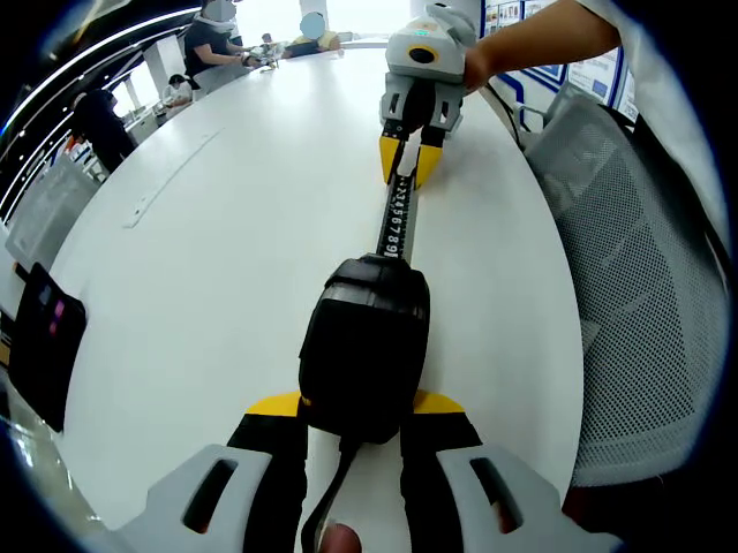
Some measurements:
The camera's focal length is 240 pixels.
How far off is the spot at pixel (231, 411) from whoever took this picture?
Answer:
0.140 metres, roughly.
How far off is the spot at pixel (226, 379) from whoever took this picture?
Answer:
0.153 metres, roughly.
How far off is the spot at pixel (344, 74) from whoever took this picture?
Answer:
0.579 metres, roughly.
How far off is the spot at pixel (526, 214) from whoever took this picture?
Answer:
0.222 metres, roughly.
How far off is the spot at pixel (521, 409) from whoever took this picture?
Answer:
0.133 metres, roughly.
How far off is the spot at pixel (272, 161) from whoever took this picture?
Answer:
0.290 metres, roughly.
